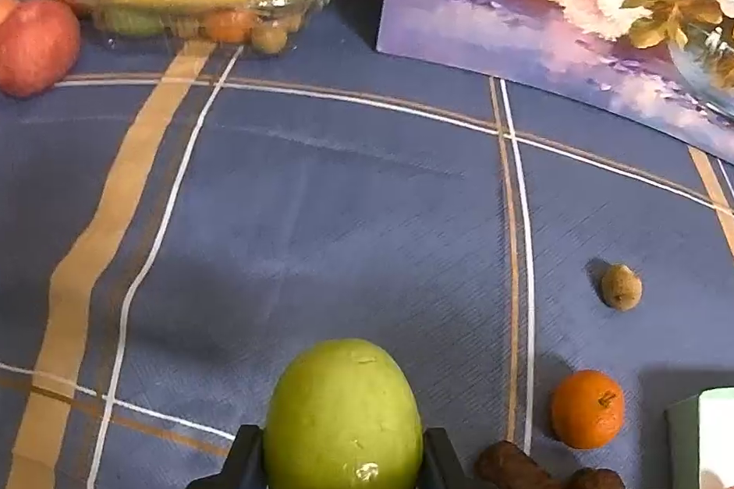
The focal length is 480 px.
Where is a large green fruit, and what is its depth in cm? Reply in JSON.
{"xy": [343, 437], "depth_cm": 10.1}
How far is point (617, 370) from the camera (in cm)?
23.0
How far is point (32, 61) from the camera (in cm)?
25.3
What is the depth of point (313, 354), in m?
0.115
